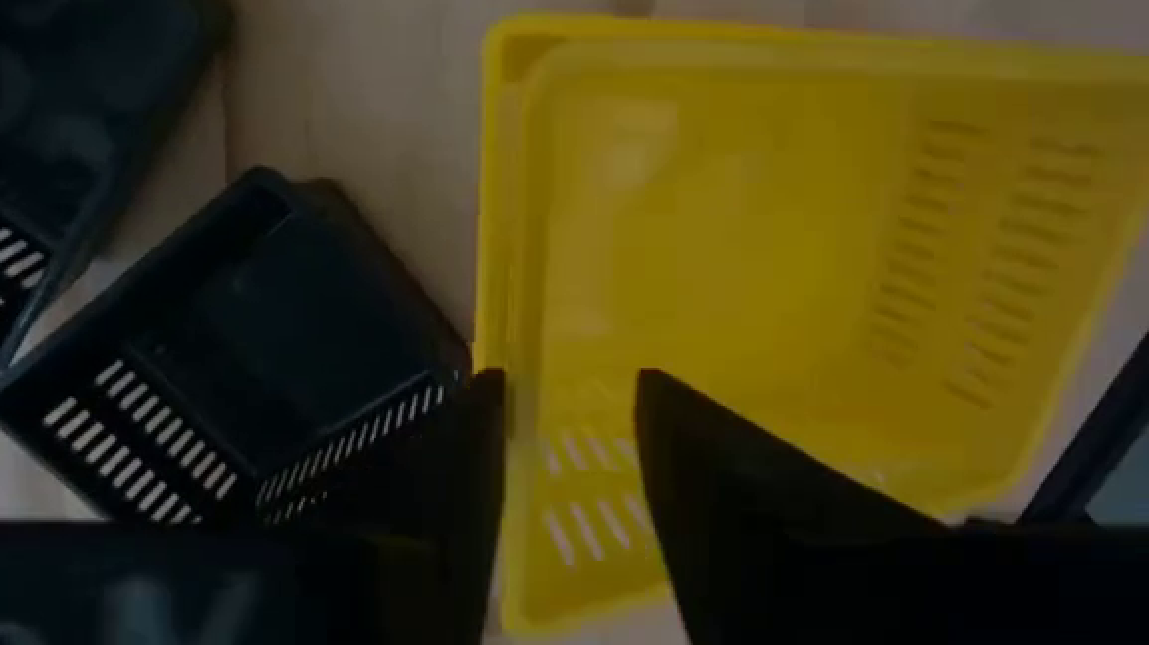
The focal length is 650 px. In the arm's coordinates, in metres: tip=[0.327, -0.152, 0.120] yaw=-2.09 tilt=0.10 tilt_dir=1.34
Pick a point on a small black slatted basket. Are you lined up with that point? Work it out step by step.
Small black slatted basket: at (50, 28)
Going straight down, the gripper lands at: (587, 262)
Error right in the picture ≈ -0.186 m
Error up in the picture ≈ 0.063 m
Picture right, in the arm's axes = (cos(yaw), sin(yaw)) = (cos(-2.09), sin(-2.09)) = (-0.496, -0.868)
Picture up, in the arm's axes = (-sin(yaw), cos(yaw)) = (0.868, -0.496)
Move = error right * picture right + error up * picture up = -0.186 * (-0.496, -0.868) + 0.063 * (0.868, -0.496) = (0.147, 0.130) m
New position = tip + move = (0.327, -0.152) + (0.147, 0.130) = (0.474, -0.022) m
Length of the move = sqrt(0.147^2 + 0.130^2) = 0.196 m
Lined up (within 0.02 m)? 0.196 >= 0.02, so no
